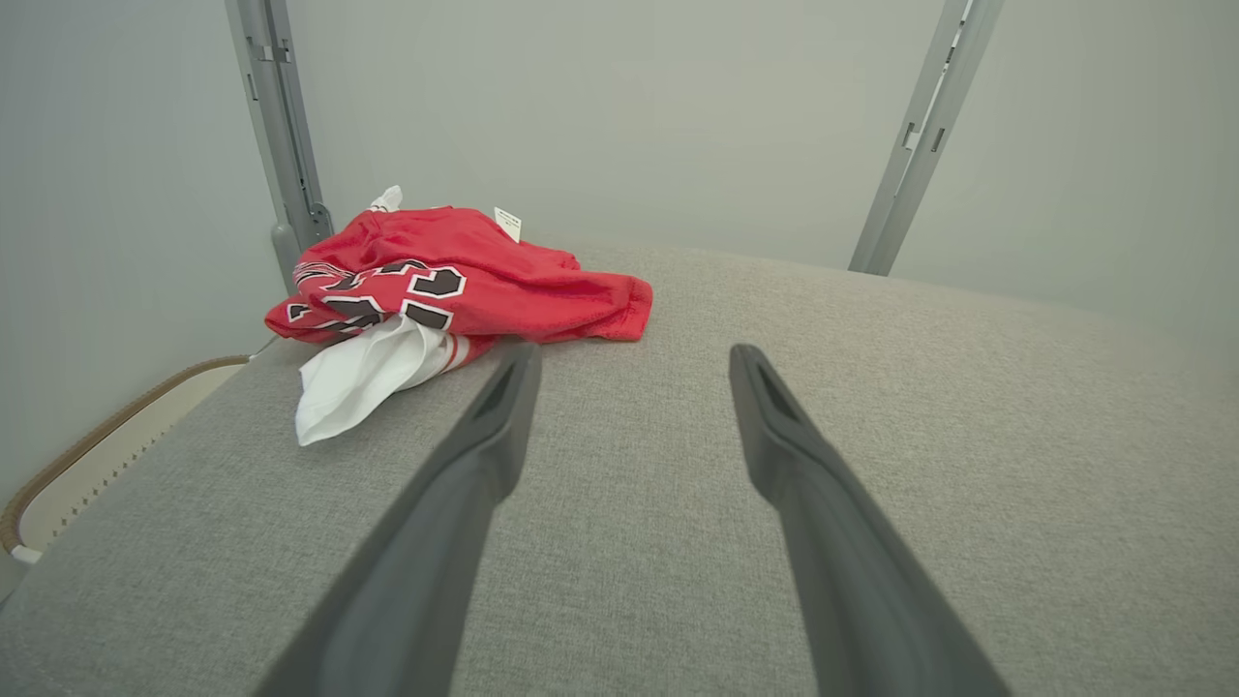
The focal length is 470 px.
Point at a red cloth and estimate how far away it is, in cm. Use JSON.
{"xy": [432, 264], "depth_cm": 30.7}
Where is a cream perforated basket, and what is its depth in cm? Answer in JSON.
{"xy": [92, 466], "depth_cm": 46.1}
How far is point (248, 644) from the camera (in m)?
0.177
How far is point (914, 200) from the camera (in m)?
0.763
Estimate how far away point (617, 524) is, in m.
0.225
